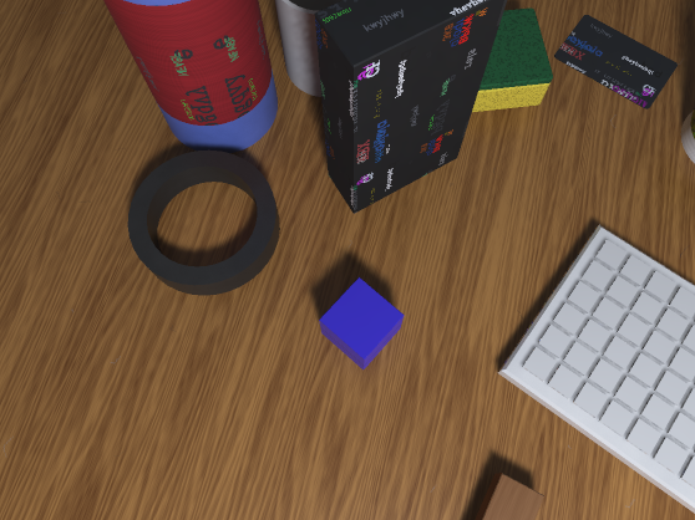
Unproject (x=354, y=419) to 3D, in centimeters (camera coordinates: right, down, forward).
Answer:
(0.5, 10.5, 40.3)

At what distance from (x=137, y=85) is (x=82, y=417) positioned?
0.258 metres

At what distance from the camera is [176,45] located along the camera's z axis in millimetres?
355

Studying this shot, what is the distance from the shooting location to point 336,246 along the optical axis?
0.445 meters

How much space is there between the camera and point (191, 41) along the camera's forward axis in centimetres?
35.4

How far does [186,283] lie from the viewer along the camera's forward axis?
1.349 feet

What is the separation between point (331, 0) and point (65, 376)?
336 millimetres

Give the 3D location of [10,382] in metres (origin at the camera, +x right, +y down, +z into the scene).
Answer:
(-0.224, 0.082, 0.414)

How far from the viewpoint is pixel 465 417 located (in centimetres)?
40.3

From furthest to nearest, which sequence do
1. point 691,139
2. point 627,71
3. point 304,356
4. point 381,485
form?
point 627,71 → point 691,139 → point 304,356 → point 381,485

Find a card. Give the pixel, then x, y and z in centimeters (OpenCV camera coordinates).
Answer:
[615, 61], at (21.8, -16.1, 49.6)

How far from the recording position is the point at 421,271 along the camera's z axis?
437 mm

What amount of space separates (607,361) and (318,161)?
0.249m

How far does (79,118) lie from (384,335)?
0.975 ft

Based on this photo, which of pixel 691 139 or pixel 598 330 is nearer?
pixel 598 330

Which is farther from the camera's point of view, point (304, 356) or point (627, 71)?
point (627, 71)

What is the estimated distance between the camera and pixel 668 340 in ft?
1.317

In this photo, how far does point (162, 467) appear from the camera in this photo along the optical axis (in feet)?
1.294
